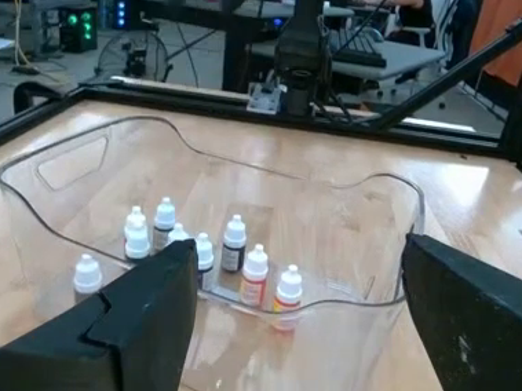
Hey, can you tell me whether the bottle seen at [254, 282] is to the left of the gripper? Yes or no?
yes
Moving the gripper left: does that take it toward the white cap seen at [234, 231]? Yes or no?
yes
